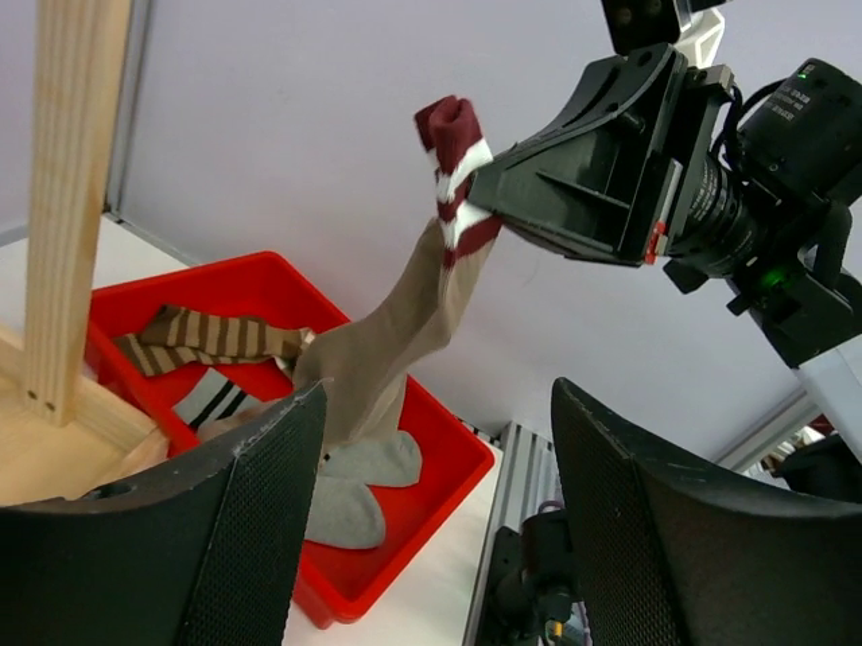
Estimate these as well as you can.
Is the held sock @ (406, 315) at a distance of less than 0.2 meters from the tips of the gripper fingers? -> yes
